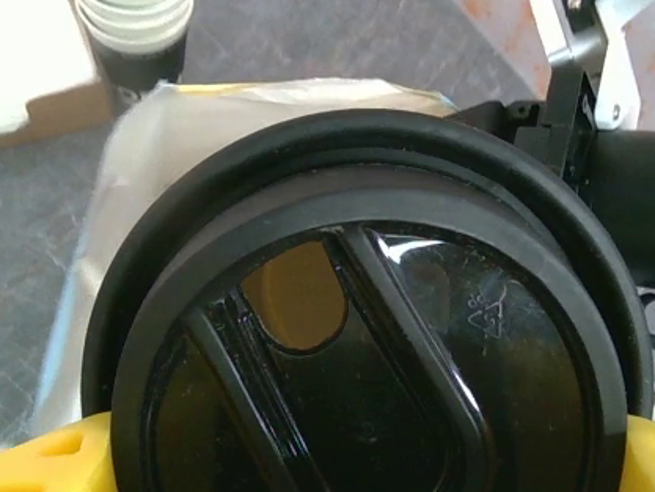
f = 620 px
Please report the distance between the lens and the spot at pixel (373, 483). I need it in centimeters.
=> 8.6 centimeters
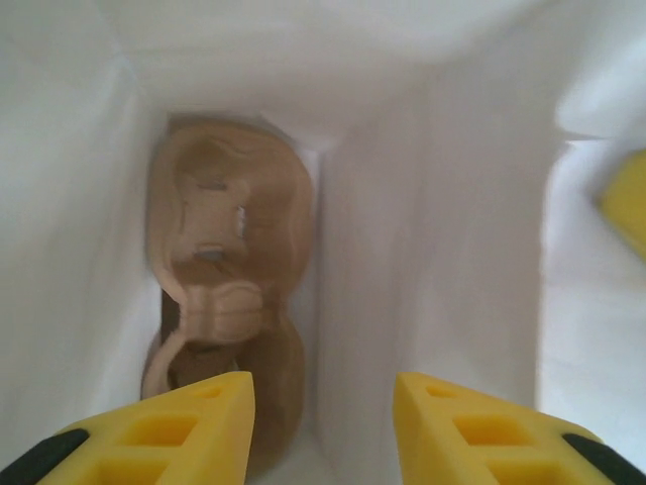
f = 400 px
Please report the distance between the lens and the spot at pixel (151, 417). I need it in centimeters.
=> 7.0 centimeters
